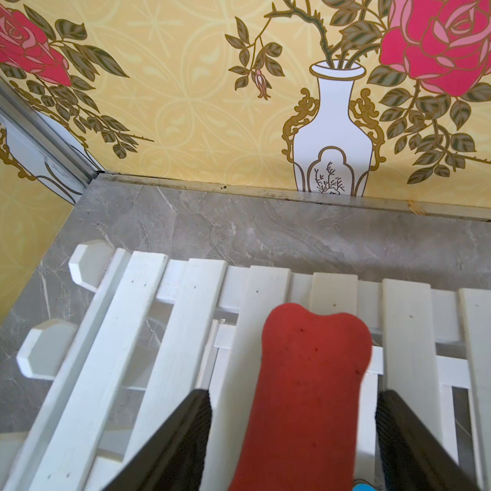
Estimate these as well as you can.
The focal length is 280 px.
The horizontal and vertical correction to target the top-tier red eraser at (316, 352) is 0.9cm right and 1.8cm up.
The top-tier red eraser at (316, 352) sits 9.1cm from the camera.
